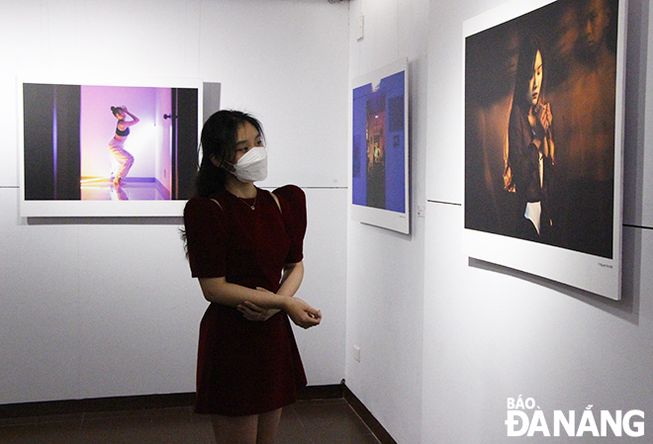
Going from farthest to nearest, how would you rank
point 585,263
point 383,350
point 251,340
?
point 383,350, point 251,340, point 585,263

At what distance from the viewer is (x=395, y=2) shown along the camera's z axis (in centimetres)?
382

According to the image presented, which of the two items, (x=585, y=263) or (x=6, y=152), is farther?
(x=6, y=152)

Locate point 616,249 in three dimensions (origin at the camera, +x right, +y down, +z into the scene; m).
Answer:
(0.75, 0.07, 1.76)

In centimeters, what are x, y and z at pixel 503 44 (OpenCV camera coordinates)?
(61, -61, 234)

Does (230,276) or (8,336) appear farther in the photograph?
(8,336)

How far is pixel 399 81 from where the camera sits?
366 centimetres

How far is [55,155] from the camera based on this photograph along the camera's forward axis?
4.49 metres

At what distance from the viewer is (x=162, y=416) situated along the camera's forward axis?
465 centimetres

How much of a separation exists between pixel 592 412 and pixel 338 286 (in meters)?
3.14

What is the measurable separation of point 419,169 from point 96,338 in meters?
2.60

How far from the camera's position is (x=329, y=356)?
5.03 metres

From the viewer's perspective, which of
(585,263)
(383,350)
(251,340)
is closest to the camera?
(585,263)

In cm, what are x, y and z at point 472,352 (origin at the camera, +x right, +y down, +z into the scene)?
(58, 52, 269)

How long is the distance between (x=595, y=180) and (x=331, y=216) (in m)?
3.19

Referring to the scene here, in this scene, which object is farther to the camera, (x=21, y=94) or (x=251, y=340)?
(x=21, y=94)

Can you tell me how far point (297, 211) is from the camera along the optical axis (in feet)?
8.61

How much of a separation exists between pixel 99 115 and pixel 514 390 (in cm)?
333

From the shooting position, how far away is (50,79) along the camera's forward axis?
445 cm

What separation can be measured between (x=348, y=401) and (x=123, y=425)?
1565 millimetres

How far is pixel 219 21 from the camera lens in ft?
15.5

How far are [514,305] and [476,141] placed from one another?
634 millimetres

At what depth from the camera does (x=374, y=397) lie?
432 cm
